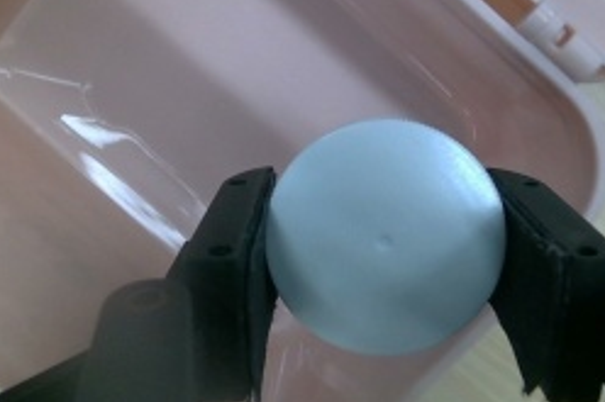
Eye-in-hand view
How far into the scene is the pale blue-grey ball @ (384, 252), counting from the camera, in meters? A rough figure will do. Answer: 0.08 meters or so.
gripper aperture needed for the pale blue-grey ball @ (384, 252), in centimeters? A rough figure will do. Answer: Around 4 centimeters across.
